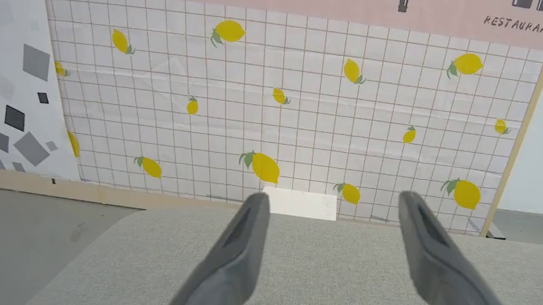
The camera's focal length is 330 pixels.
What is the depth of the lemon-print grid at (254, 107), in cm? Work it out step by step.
Physical span: about 122.7 cm
Opposite edges: (59, 82), (514, 141)
Apparent span = sqrt((514 - 59)^2 + (141 - 82)^2) = 459 px
Depth = focal length * physical span / apparent span = 330 * 122.7 / 459 = 88.2 cm
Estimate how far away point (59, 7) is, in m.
0.780
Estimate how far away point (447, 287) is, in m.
0.072
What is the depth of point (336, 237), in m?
0.425
